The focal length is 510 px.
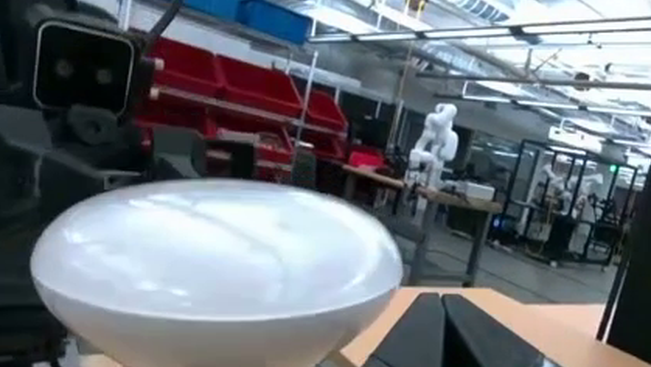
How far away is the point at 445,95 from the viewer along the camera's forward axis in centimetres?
560.7

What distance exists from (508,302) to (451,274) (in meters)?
2.407

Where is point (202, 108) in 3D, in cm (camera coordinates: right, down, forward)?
(-75.6, -46.7, 333.2)

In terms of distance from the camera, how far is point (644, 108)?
4830 mm

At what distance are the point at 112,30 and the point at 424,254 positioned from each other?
337.6 centimetres

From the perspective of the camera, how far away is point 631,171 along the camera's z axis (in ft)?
16.045

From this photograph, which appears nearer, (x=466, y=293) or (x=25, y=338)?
(x=25, y=338)

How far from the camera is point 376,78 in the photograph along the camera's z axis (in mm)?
5416

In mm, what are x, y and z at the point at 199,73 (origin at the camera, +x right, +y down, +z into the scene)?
(-784, -690, 3389)

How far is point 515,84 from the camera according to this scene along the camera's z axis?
5.447 metres

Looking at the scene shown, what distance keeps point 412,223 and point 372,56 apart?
2.434 m

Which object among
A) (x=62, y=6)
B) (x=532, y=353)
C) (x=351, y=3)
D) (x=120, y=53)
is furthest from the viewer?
(x=351, y=3)

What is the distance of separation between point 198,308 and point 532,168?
5701mm

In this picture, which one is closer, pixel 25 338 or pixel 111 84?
pixel 111 84

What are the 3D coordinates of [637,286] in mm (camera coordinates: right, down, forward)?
(759, 249, 1114)

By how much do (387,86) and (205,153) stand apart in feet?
17.350

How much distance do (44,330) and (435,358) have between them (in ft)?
1.636

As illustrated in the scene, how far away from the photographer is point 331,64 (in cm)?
524.0

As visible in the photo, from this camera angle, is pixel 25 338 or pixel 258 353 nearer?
pixel 258 353

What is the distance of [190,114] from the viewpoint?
130.41 inches

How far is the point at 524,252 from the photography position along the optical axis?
17.192 feet

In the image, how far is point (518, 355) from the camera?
6.9cm

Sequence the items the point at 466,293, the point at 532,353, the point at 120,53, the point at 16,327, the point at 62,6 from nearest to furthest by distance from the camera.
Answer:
the point at 532,353
the point at 120,53
the point at 62,6
the point at 16,327
the point at 466,293
